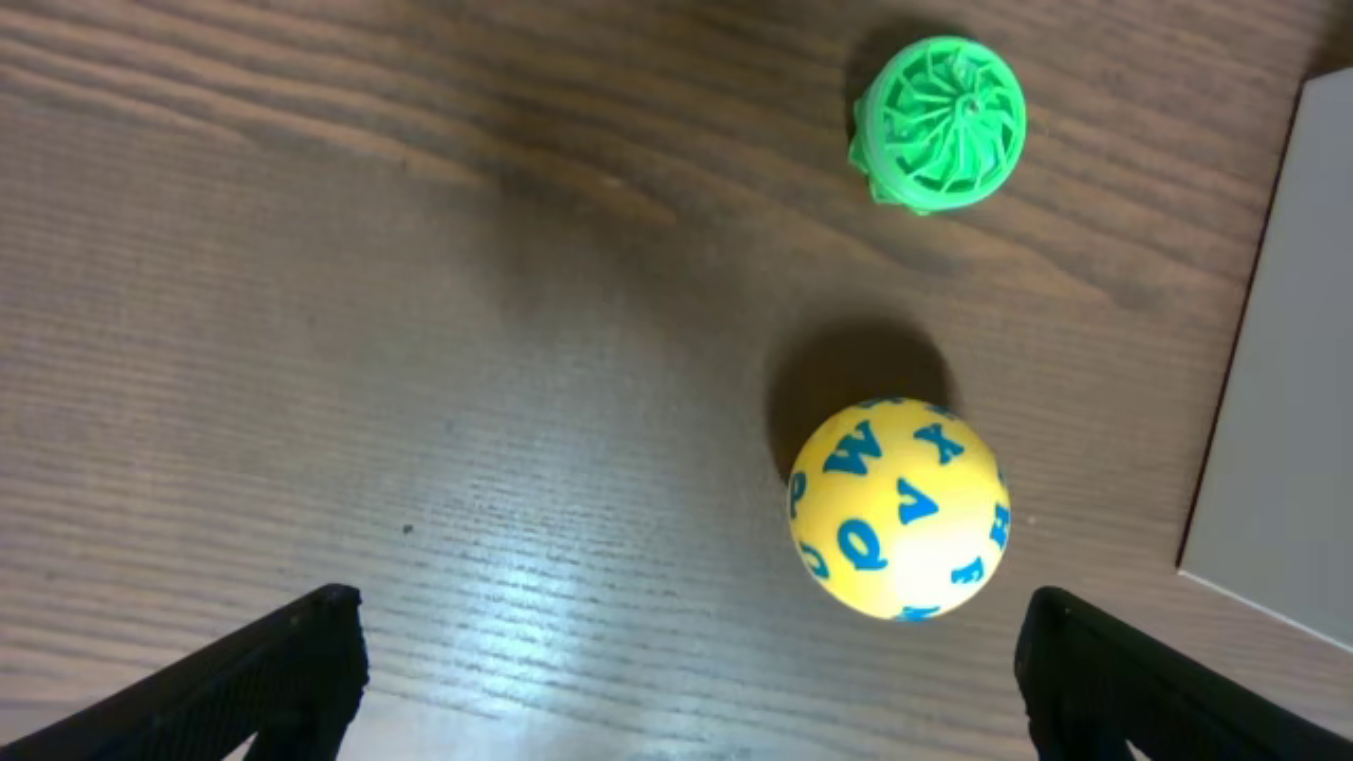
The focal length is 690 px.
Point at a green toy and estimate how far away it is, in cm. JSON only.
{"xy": [941, 123], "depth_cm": 20.7}
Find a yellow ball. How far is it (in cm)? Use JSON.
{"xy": [899, 497], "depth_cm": 18.2}
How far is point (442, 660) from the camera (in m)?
0.235
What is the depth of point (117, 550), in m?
0.221
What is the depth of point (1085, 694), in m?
0.083
